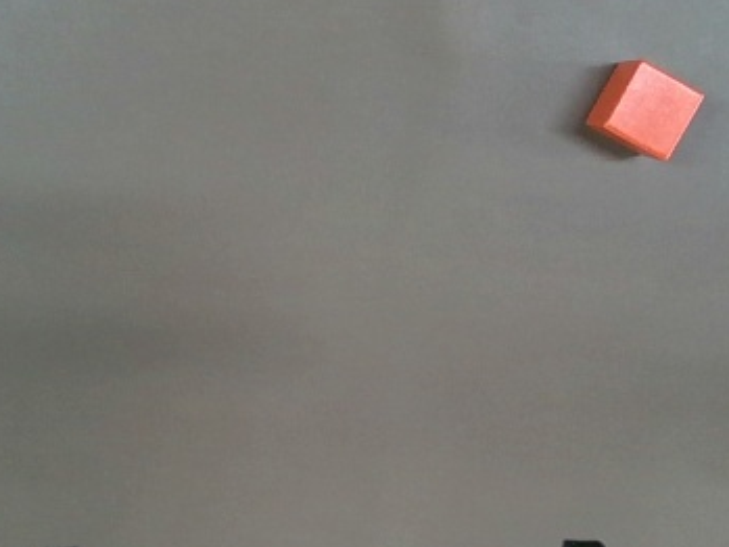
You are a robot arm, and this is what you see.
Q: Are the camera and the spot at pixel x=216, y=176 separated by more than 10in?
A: Yes.
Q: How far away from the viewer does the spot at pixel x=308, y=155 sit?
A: 56.6cm.
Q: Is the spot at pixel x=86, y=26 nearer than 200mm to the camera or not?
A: No.
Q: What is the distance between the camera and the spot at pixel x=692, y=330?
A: 59.7cm.
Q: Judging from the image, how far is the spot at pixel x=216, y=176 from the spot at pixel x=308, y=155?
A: 6.6cm.
